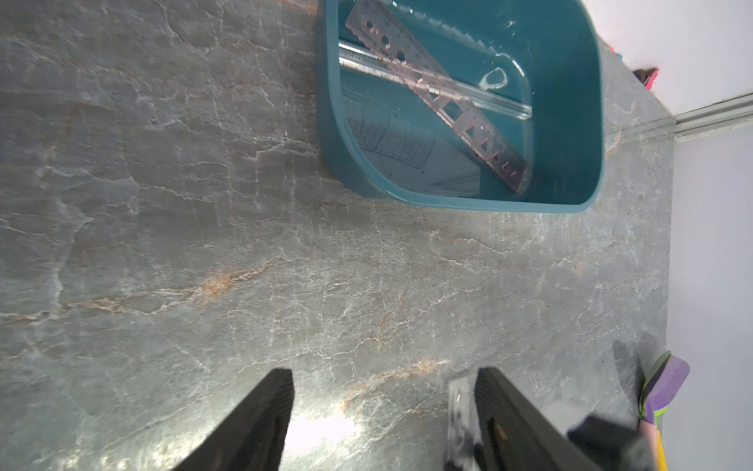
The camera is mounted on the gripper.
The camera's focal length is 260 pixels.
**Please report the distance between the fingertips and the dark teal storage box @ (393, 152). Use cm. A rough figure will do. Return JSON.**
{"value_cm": 15}

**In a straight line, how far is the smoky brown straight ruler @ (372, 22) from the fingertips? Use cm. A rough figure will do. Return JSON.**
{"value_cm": 22}

